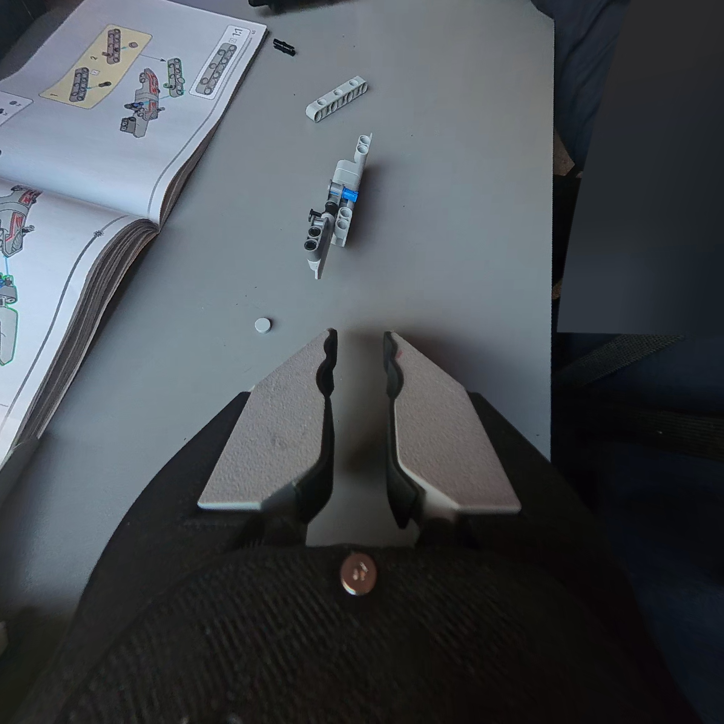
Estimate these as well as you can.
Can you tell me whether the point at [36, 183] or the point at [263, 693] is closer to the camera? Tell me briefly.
The nearer one is the point at [263, 693].

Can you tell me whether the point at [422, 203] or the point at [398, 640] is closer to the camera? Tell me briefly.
The nearer one is the point at [398, 640].

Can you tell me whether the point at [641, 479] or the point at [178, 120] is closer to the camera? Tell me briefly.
The nearer one is the point at [641, 479].

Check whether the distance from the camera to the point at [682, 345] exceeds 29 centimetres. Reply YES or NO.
NO

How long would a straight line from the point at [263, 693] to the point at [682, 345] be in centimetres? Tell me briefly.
Approximately 20.0 centimetres.

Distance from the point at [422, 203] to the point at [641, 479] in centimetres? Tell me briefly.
About 19.9 centimetres.

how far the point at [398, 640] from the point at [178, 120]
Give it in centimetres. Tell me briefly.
Close to 27.5 centimetres.

